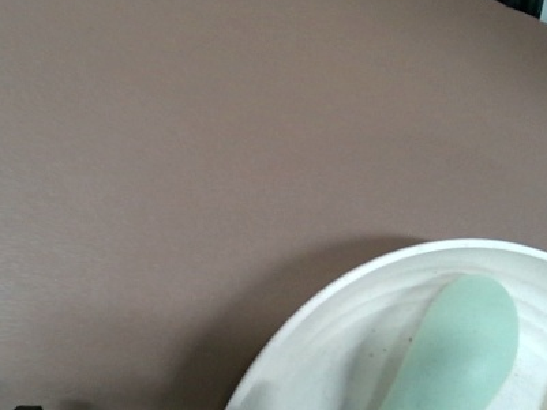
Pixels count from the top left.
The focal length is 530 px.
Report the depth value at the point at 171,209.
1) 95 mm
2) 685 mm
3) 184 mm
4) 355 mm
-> 3) 184 mm
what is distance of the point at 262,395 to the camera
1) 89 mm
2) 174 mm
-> 2) 174 mm
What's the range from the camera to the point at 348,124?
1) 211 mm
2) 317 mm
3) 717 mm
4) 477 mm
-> 1) 211 mm
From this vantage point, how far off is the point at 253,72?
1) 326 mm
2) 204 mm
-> 2) 204 mm
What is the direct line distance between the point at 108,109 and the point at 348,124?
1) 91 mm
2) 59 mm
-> 1) 91 mm
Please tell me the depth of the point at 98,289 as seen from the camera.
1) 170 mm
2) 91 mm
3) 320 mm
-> 1) 170 mm
